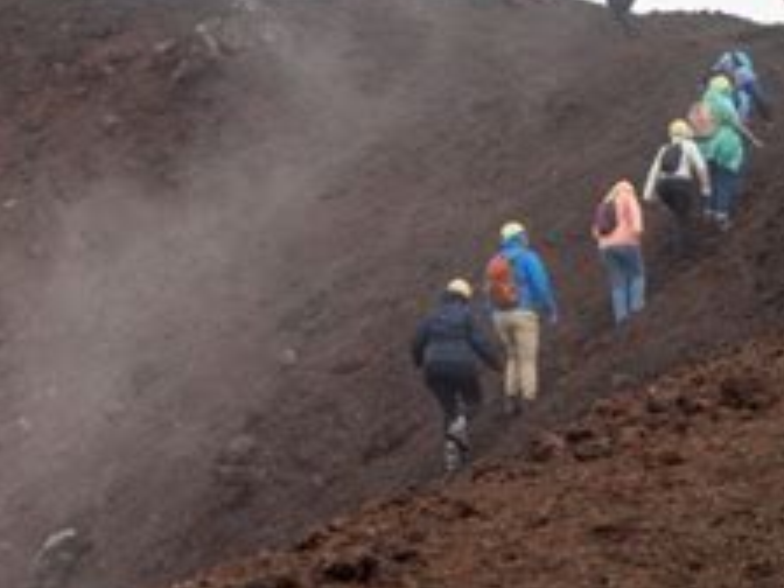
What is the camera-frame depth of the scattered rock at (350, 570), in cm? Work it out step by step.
Edge pixels: (320, 577), (380, 565)
True span across the view ≈ 32.0 cm
Span in pixels = √((380 − 320)² + (577 − 565)²) = 61 px
Focal length ≈ 1720 px
Distance from the camera = focal length × true span / span in pixels = 1720 × 32.0 / 61 = 902.3 cm
